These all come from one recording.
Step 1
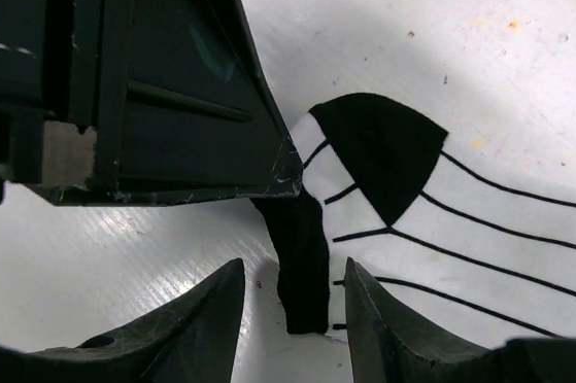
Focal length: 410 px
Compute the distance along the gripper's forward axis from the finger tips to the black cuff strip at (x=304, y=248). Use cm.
1.4 cm
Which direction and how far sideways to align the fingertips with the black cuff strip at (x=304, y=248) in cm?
right by 0.4 cm
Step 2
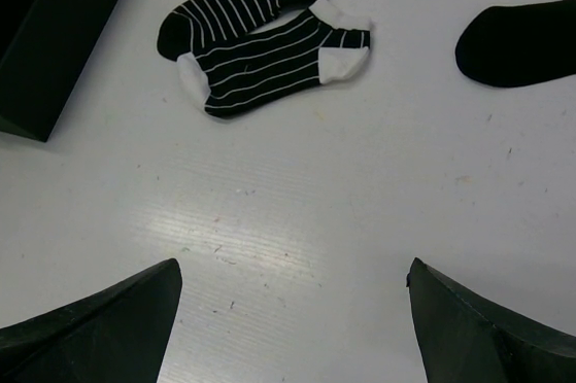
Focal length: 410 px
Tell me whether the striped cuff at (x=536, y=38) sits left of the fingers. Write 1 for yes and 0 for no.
0
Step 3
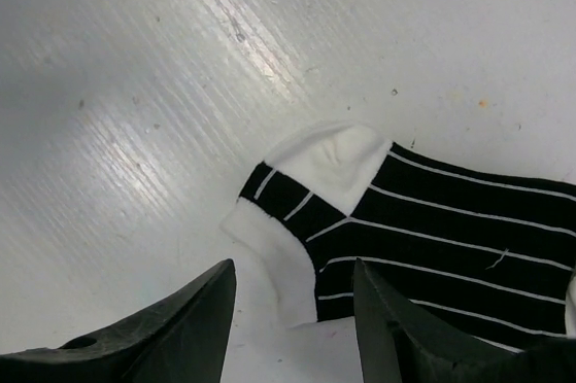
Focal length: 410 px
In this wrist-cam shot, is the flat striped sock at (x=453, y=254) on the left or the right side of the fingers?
right
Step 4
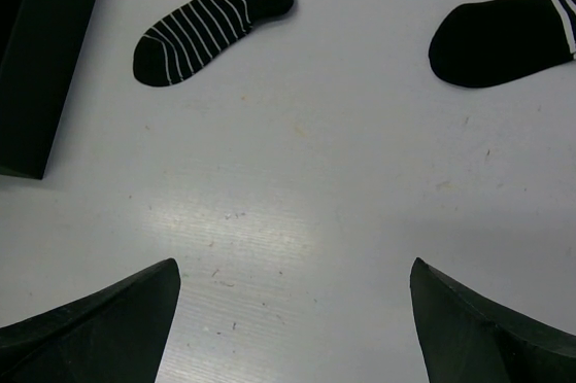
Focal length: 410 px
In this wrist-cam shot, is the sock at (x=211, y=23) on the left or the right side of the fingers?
left
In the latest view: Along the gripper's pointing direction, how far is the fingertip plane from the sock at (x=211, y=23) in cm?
35.7 cm
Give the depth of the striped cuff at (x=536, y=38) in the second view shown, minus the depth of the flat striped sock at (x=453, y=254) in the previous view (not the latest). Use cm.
16.8 cm
